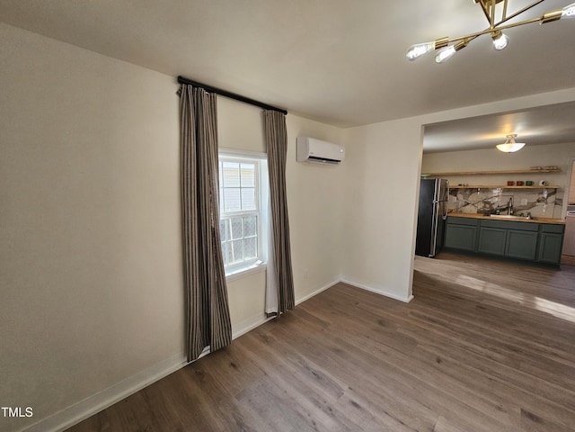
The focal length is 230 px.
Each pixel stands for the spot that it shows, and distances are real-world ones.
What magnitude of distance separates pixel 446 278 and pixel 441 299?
0.93 m

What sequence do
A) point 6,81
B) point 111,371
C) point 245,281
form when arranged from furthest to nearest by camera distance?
1. point 245,281
2. point 111,371
3. point 6,81

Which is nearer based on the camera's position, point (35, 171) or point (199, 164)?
point (35, 171)

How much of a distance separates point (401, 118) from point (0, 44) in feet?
11.6

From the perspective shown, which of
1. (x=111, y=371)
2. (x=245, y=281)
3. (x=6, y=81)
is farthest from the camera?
(x=245, y=281)

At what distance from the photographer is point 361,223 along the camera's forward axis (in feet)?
11.7

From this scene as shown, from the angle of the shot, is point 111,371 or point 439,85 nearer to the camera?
point 111,371

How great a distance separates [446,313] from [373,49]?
2.99m

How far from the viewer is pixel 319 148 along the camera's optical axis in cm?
295

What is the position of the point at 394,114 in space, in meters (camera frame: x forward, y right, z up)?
(2.87, 1.33, 1.26)

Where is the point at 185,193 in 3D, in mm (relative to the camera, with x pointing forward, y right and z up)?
(1881, -830, 179)

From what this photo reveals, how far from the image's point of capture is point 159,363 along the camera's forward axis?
1.90m

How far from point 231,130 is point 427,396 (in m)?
2.73

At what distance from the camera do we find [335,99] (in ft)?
7.63

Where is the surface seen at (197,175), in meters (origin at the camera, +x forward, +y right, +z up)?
(1.95, -0.76, 0.34)

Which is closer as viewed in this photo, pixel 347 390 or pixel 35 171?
pixel 35 171

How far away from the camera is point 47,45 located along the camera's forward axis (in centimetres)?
135

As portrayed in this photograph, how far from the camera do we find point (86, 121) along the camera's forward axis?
1.50 metres

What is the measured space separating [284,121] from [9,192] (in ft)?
7.36

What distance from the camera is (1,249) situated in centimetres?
128

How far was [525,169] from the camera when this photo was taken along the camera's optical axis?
4.88 metres

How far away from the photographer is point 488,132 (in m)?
3.73

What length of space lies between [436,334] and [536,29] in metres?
2.57
